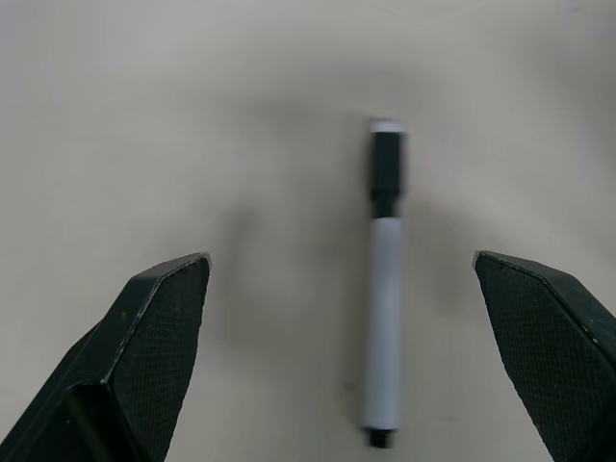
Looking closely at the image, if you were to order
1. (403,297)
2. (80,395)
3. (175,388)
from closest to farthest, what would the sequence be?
(80,395)
(175,388)
(403,297)

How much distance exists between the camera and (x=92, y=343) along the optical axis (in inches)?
2.38

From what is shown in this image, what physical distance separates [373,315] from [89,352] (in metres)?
0.09

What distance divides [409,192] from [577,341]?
3.45 inches

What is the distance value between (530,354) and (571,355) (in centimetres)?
1.2

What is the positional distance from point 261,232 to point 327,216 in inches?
1.01

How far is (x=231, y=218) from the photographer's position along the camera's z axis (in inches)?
5.70

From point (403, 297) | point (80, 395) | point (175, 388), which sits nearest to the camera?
point (80, 395)

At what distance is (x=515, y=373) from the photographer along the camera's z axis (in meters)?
0.08

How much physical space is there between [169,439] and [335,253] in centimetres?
8.1

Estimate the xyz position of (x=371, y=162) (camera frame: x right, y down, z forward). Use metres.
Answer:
(0.023, -0.027, 0.144)

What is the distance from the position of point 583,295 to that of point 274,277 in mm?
92

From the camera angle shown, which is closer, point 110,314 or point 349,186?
point 110,314

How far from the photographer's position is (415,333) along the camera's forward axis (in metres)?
0.12

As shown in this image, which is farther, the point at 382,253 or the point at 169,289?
the point at 382,253

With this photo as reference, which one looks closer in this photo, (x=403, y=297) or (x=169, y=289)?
(x=169, y=289)

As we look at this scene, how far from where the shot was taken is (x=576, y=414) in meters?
0.06

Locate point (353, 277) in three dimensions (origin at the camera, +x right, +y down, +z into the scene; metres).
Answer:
(0.016, 0.016, 0.134)

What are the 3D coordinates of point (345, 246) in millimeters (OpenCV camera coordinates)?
(13, 5, 138)

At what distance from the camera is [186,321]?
0.08 m

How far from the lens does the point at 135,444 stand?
6.1 cm

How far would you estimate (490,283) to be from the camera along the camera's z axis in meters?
0.09

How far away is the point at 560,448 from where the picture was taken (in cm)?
6.7
